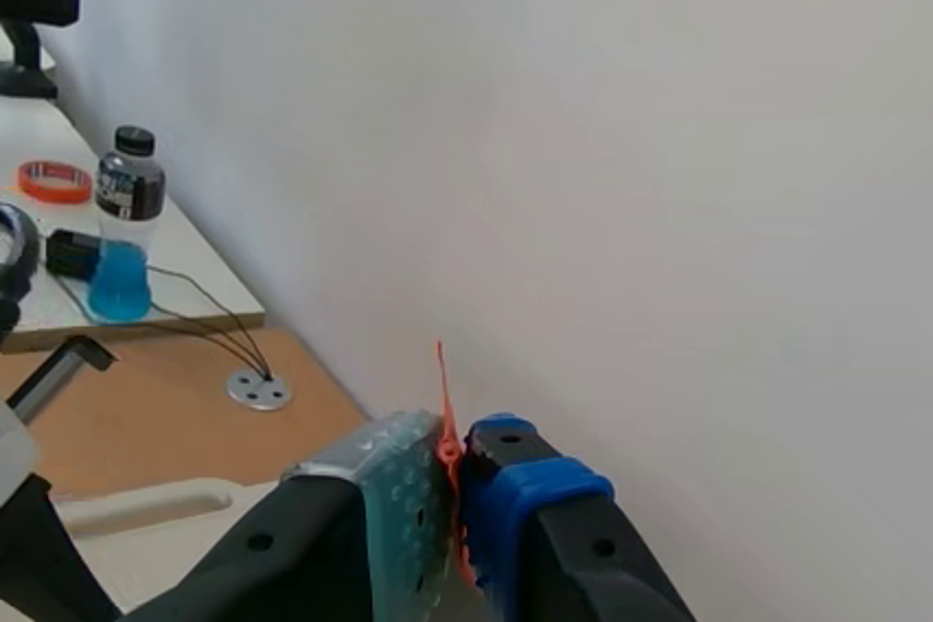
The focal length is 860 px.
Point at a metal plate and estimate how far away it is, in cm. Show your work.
Pixel: (257, 393)
Endpoints: (226, 382), (289, 400)
Size in pixels = sqrt((289 - 226)^2 + (400 - 382)^2) = 66 px
Physical size ≈ 7.5 cm
Depth = focal length * physical size / size in pixels = 860 * 7.5 / 66 = 97.7 cm
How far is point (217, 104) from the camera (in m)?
1.17
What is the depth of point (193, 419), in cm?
93.7
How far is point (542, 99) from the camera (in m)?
0.77
